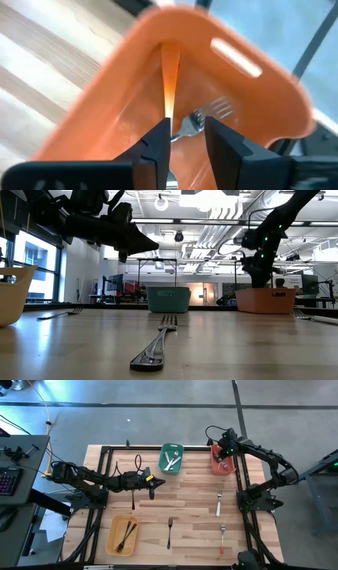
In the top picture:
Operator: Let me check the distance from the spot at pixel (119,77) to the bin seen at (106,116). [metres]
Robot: 0.047 m.
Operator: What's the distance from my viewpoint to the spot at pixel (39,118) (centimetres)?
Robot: 17.5 cm.
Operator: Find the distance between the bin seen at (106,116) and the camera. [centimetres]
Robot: 16.1 cm.
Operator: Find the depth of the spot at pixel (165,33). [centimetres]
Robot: 14.4 cm.
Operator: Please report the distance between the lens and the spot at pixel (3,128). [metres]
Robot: 0.170 m.
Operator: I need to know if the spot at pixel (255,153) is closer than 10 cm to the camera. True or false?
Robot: True.
